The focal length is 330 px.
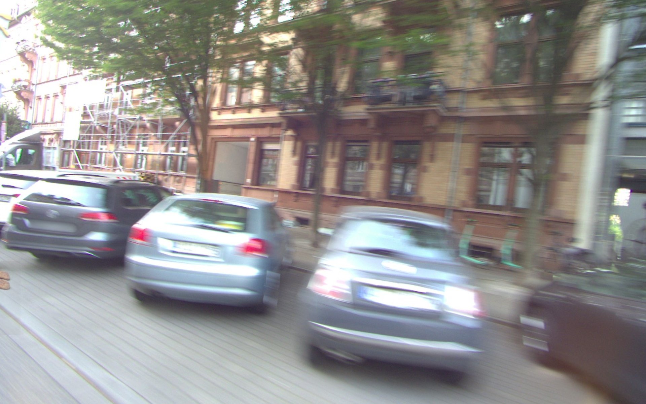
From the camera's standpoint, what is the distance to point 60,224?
4853 millimetres

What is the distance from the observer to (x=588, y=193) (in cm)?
912

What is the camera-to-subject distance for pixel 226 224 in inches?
160

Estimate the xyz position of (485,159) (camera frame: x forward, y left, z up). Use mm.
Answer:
(13363, -6471, 2016)

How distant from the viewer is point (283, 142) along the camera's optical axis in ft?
48.3

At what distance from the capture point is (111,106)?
21096 millimetres

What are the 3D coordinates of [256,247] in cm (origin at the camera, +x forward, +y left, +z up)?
(374, 76, -40)

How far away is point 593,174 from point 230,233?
32.9ft

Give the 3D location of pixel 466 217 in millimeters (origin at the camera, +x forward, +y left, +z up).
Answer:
(10660, -4561, -196)

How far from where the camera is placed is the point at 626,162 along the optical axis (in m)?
8.42

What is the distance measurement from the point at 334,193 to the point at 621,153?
28.8ft

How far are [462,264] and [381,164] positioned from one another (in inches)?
376

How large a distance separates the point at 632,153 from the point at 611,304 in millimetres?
8575

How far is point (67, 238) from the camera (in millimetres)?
4841

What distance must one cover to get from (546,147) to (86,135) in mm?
29683

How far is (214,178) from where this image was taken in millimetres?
18061

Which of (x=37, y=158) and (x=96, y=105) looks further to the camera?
(x=96, y=105)

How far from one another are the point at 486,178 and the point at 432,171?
6.38 meters

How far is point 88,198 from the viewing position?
5068 mm

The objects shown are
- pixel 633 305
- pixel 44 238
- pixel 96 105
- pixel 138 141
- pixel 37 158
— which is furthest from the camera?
pixel 96 105

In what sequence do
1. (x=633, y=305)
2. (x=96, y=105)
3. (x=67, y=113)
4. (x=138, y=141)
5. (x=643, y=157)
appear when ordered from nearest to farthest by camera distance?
(x=633, y=305) → (x=643, y=157) → (x=138, y=141) → (x=96, y=105) → (x=67, y=113)

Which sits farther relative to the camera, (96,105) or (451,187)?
(96,105)
